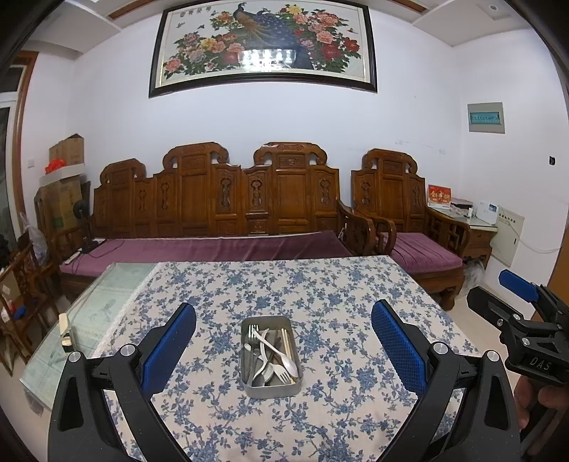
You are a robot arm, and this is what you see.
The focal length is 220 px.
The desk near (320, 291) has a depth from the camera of 72.3 centimetres.
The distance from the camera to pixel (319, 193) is 153.7 centimetres.
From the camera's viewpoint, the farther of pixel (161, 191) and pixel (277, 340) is pixel (161, 191).
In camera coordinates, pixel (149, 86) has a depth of 118.1 centimetres.
